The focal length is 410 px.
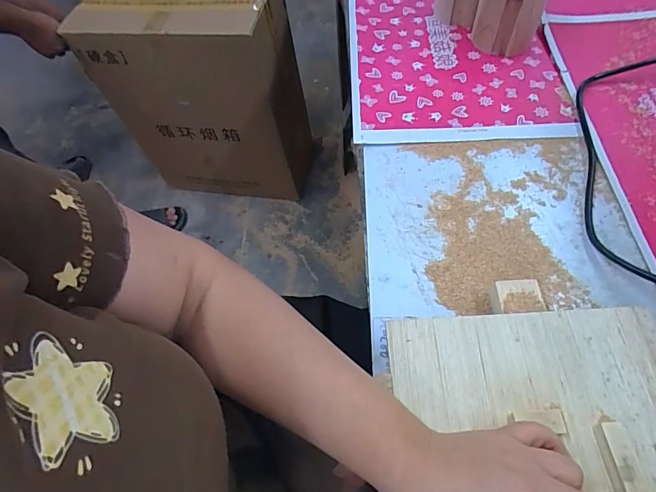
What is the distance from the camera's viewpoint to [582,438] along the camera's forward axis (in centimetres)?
28.8

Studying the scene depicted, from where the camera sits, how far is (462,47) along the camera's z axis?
0.558m

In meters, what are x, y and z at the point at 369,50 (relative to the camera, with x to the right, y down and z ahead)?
(0.059, -0.276, 0.564)

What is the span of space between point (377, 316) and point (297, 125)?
102.9cm

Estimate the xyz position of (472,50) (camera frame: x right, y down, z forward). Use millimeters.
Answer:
(200, -272, 552)

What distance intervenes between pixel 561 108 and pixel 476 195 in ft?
0.580

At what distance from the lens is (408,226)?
1.374ft

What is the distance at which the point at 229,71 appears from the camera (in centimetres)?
90.2

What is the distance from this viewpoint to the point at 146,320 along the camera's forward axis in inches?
9.75

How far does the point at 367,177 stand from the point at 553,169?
204mm

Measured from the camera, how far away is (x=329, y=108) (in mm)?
1471

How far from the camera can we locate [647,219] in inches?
15.91

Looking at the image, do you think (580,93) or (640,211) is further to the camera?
(580,93)

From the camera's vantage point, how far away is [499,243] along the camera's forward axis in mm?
400

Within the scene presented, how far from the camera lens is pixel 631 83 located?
1.620ft

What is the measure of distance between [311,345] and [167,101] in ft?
3.012

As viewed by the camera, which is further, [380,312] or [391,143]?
[391,143]

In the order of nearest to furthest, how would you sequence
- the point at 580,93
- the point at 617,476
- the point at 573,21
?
the point at 617,476, the point at 580,93, the point at 573,21

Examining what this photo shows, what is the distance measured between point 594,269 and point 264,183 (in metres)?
1.000

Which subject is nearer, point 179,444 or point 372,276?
point 179,444

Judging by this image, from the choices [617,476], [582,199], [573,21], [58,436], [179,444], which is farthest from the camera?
[573,21]

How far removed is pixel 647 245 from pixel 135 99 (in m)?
1.067

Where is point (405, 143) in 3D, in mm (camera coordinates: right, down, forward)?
(92, -122, 473)
